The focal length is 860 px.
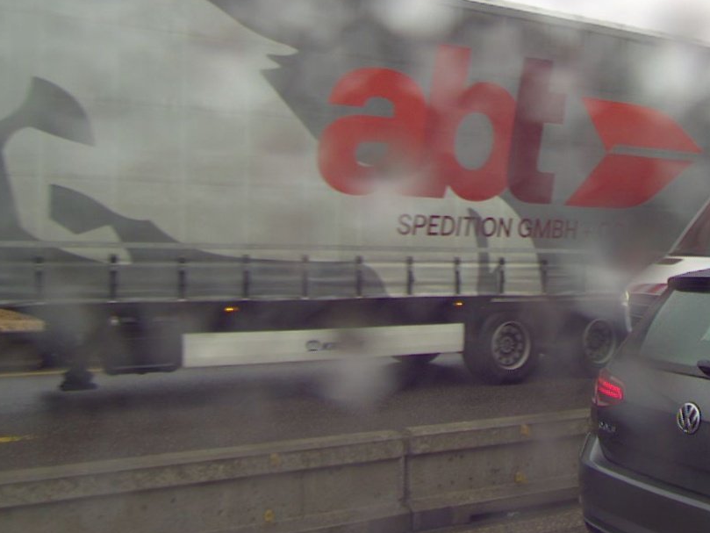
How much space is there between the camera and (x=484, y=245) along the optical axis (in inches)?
369

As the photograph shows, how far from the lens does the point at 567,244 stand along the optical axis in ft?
32.3

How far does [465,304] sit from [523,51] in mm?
2800

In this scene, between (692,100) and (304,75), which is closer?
(304,75)

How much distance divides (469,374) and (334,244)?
210 cm

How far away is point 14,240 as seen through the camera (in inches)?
288

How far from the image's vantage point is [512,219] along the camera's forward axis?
954cm

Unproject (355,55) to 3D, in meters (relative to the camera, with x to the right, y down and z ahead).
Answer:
(0.02, -2.00, 8.52)

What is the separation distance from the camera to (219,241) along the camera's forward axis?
807 cm

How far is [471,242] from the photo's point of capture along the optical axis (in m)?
9.29

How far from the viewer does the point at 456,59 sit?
9.17 m

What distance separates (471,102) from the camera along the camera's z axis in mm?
9174

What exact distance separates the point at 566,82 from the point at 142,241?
16.8 feet

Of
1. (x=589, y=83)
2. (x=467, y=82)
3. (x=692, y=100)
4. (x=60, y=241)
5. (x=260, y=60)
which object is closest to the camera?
(x=60, y=241)

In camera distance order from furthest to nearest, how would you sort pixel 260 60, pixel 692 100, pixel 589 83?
pixel 692 100 → pixel 589 83 → pixel 260 60

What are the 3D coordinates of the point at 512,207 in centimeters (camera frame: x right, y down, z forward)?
(178, -63, 952)

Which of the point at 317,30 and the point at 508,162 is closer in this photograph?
the point at 317,30

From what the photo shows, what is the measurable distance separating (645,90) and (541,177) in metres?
1.99

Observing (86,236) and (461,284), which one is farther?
(461,284)

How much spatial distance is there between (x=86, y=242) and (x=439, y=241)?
3521 mm

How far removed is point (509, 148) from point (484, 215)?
2.57 ft

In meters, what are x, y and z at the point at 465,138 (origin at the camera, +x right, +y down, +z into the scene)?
(1.21, -1.33, 9.27)

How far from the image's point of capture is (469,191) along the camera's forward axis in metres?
9.31
